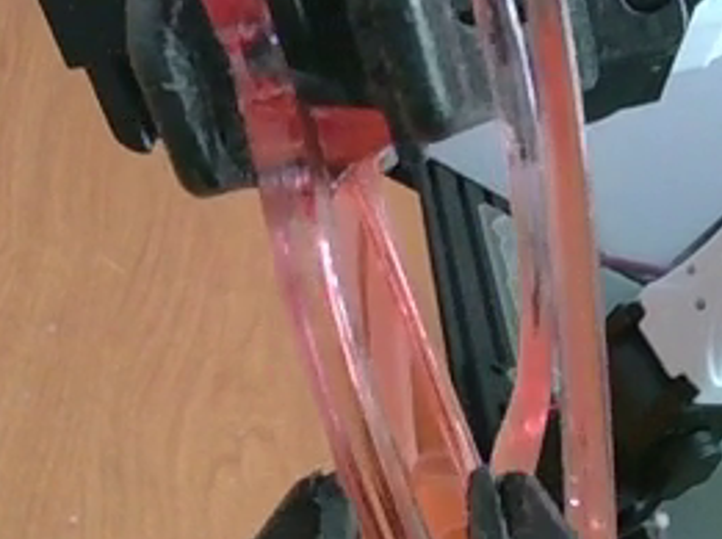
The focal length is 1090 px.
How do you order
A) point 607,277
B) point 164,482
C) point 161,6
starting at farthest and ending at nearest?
point 607,277
point 164,482
point 161,6

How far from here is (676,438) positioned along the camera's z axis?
54.7cm

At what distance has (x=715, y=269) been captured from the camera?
509 mm

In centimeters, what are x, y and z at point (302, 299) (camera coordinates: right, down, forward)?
(-0.5, 0.2, 9.0)

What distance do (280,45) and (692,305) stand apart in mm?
468

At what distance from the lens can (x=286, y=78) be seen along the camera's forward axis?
0.084m

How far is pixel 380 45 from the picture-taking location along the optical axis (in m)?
0.082

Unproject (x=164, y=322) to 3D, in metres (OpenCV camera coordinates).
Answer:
(-0.100, 0.026, 0.563)

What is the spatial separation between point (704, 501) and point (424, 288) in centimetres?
25.4

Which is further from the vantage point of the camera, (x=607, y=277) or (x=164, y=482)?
(x=607, y=277)

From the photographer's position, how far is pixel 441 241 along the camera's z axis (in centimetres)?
79.0

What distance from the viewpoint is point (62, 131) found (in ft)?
2.003

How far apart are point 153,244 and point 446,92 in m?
0.523

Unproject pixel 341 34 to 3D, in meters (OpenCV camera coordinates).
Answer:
(-0.002, -0.020, 0.090)

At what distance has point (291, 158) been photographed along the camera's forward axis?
3.38 inches

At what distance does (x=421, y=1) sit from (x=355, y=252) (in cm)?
2.4

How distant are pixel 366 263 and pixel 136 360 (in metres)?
0.452

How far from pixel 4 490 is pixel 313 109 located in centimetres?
39.5

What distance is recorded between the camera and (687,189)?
914 millimetres

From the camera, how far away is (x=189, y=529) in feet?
1.610

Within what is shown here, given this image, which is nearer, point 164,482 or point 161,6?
point 161,6

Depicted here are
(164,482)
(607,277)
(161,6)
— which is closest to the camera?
(161,6)
